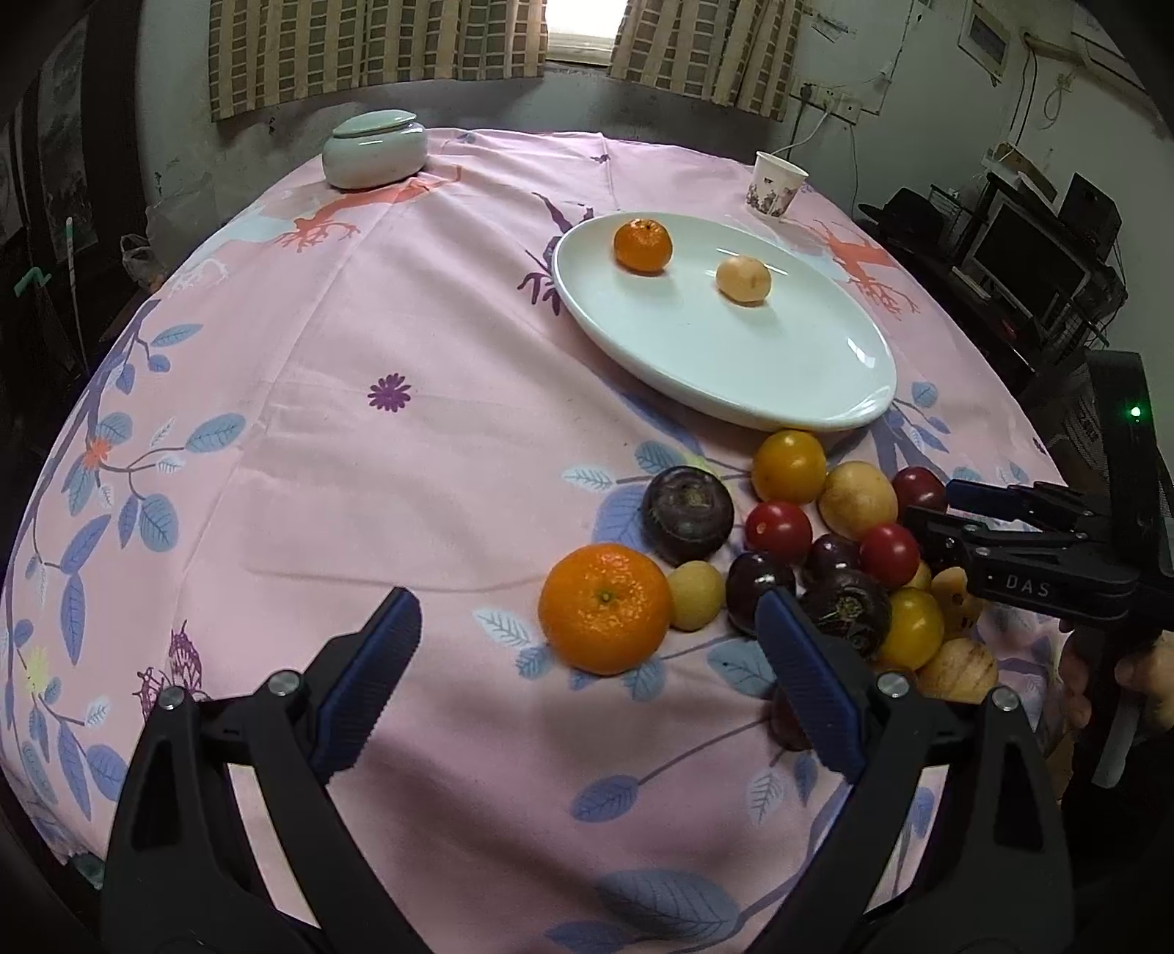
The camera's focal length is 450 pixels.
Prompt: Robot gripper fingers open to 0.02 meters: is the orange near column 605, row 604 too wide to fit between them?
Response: yes

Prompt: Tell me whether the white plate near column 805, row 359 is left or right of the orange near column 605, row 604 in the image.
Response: right

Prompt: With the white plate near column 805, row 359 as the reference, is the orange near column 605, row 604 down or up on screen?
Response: down

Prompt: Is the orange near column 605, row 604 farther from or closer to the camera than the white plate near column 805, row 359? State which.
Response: closer

